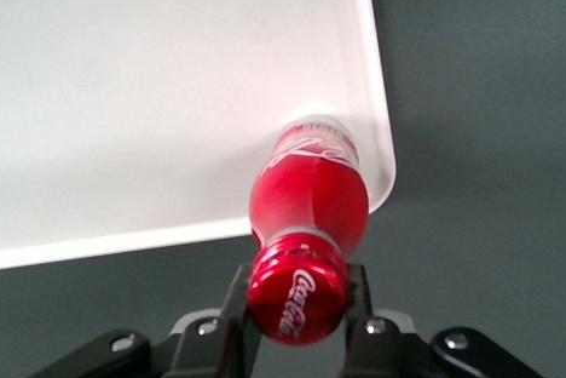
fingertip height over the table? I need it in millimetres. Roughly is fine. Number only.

157

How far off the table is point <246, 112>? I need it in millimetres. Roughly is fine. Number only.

0

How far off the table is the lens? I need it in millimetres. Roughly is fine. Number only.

300

